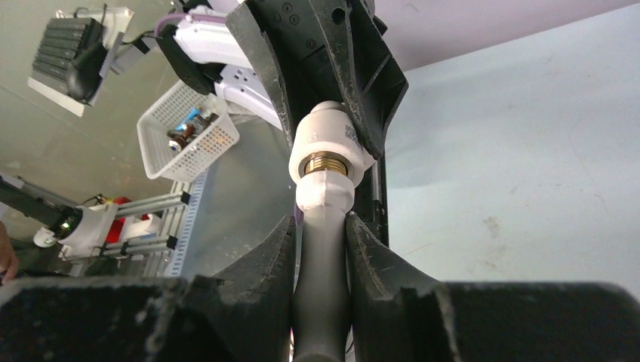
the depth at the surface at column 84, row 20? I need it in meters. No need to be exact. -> Depth: 0.58 m.
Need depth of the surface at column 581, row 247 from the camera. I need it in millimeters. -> It's 439 mm away.
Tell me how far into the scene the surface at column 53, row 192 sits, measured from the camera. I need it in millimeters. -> I'd say 1823 mm.
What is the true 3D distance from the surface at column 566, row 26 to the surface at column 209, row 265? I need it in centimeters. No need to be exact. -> It comes to 87 cm.
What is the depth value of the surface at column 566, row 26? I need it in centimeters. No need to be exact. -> That's 62 cm.
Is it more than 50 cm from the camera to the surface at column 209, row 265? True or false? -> true
